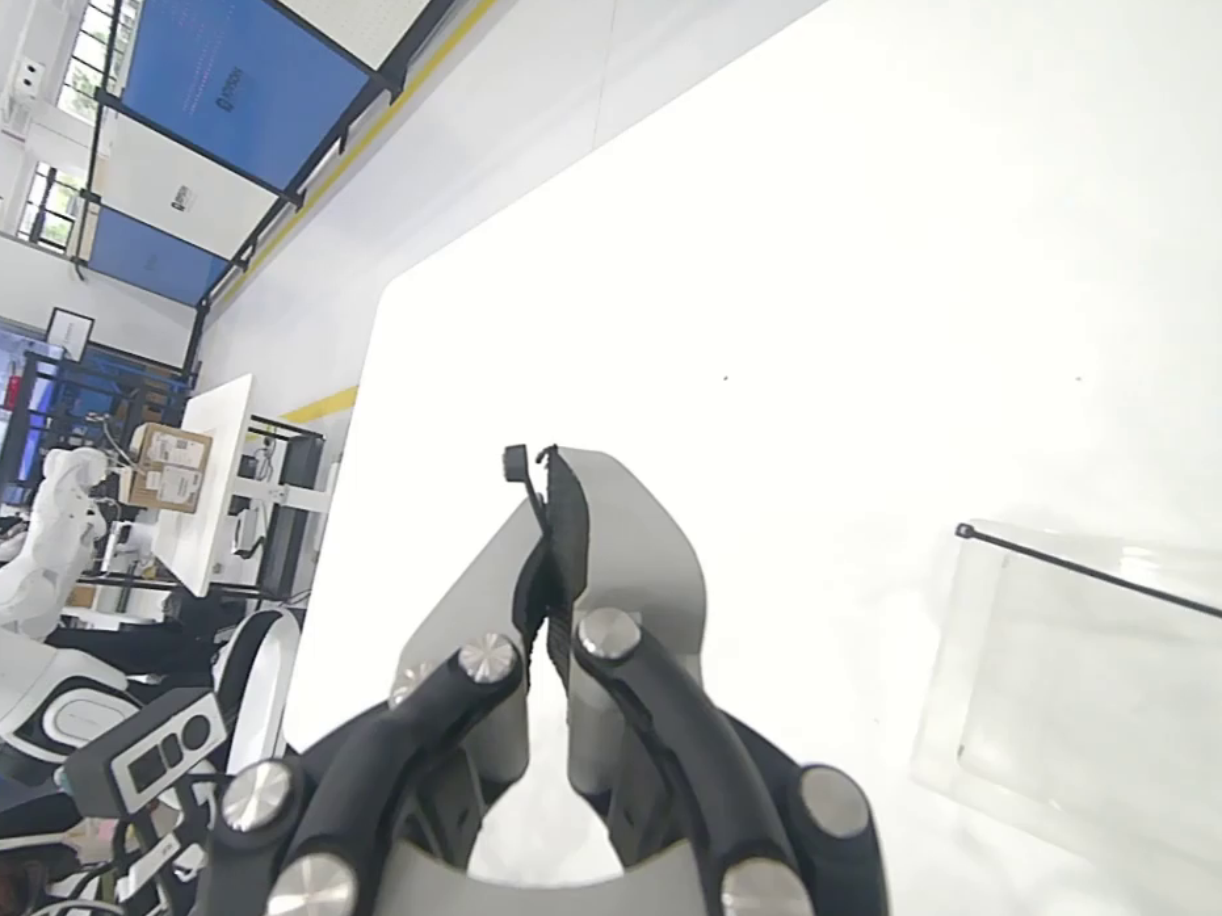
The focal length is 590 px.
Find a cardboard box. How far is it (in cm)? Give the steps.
Position in the image: (173, 458)
Edges: (161, 509), (174, 428)
Apparent span = sqrt((174 - 161)^2 + (509 - 428)^2) = 82 px
Real span: about 22.7 cm
Distance = focal length * real span / apparent span = 590 * 22.7 / 82 = 163.3 cm
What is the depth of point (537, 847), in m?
0.374
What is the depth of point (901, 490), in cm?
26.1
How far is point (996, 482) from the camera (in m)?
0.235
